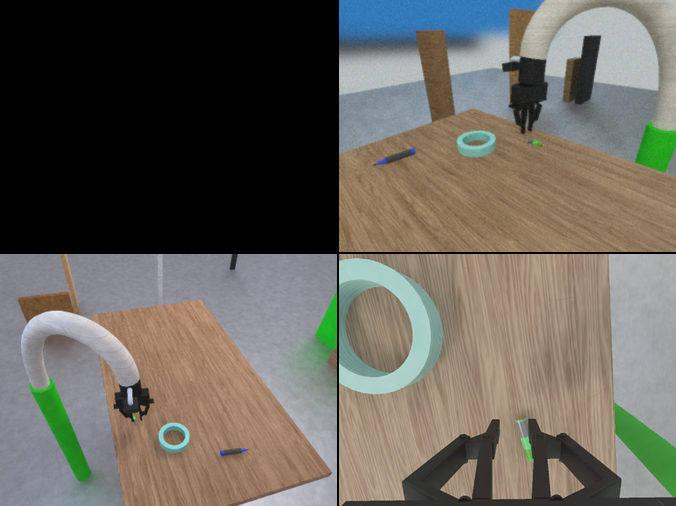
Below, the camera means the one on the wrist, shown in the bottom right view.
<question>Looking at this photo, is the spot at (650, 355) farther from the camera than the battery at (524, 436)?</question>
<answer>yep</answer>
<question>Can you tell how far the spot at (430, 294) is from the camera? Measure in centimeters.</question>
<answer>18.5 cm</answer>
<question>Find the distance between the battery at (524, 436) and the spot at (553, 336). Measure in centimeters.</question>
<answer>9.4 cm</answer>
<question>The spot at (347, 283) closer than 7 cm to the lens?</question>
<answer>nope</answer>
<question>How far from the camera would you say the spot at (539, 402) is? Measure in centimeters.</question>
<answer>19.5 cm</answer>
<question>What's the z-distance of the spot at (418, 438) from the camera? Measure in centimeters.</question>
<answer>21.5 cm</answer>
